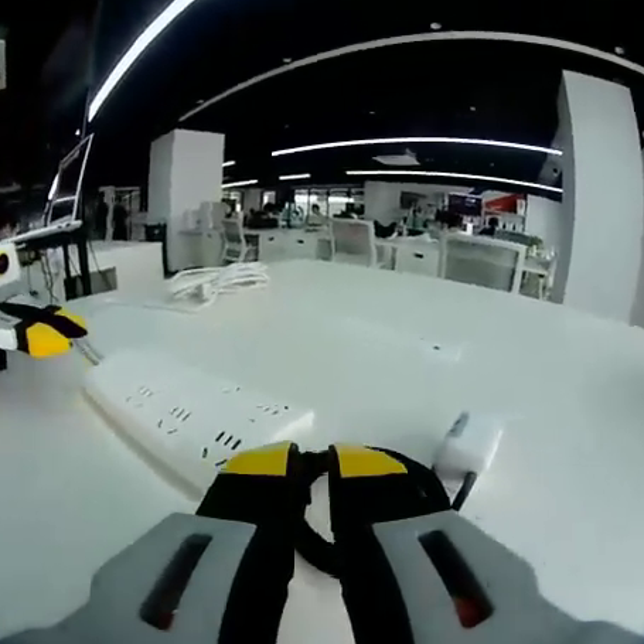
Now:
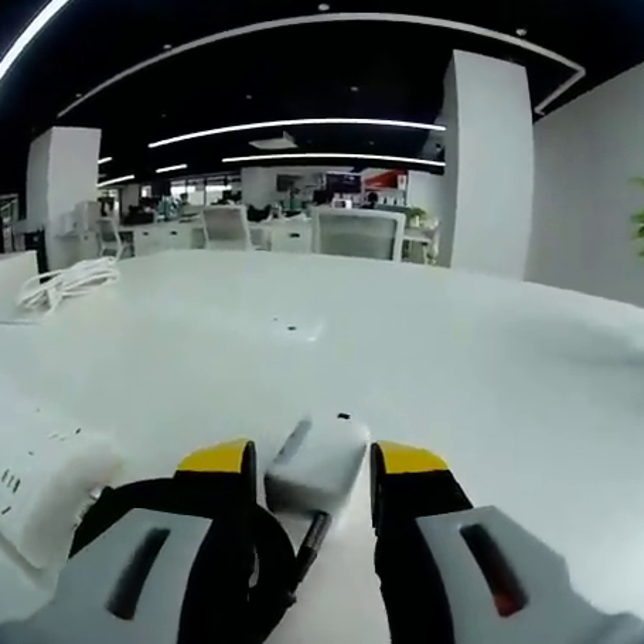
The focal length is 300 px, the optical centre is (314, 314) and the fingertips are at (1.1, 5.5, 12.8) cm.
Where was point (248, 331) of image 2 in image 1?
[401, 346]
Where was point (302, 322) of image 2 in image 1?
[444, 343]
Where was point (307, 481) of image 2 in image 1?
[469, 451]
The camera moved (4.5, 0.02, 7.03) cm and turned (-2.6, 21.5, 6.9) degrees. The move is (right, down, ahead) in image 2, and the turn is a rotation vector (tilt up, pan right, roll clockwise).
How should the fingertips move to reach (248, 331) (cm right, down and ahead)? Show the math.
Match in image 1: (401, 346)
Lens distortion: too large to triangulate
Depth by eye ≈ 33.6 cm
Right of the camera ≈ -7.6 cm
Down from the camera ≈ 2.0 cm
From the fingertips = (right, down, depth) − fingertips = (-7.6, 2.0, 33.6) − (1.1, 5.5, 12.8) = (-8.7, -3.5, 20.8) cm
Between the fingers? no
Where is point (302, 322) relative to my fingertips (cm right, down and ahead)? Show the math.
Match in image 1: (444, 343)
Lens distortion: too large to triangulate
Depth by eye ≈ 37.3 cm
Right of the camera = (x − centre x) × depth / focal length = (302 − 314) × 37.3 / 300 = -1.5 cm
Down from the camera = (y − centre y) × depth / focal length = (322 − 314) × 37.3 / 300 = 1.0 cm
From the fingertips = (right, down, depth) − fingertips = (-1.5, 1.0, 37.3) − (1.1, 5.5, 12.8) = (-2.6, -4.5, 24.5) cm
Between the fingers? no
